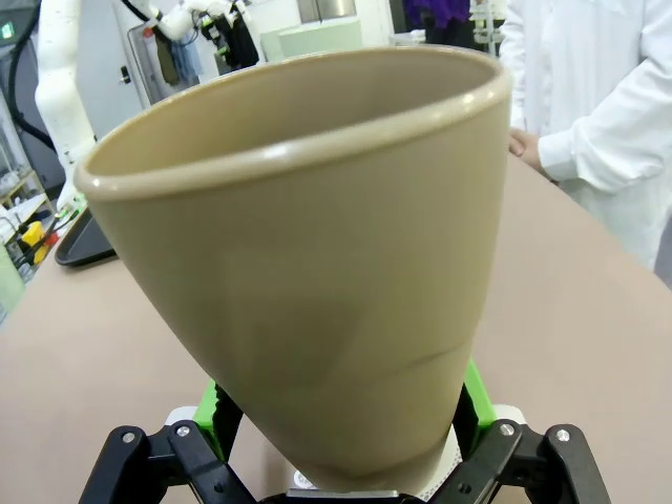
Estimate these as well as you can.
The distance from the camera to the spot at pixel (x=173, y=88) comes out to 347.7cm.
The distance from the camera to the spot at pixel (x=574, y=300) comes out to 20.6cm.
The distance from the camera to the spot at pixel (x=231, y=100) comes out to 9.4cm.
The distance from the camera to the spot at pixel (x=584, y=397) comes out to 15.6cm.
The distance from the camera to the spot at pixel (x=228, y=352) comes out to 6.3cm.
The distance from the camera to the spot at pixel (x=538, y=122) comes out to 53.8cm.
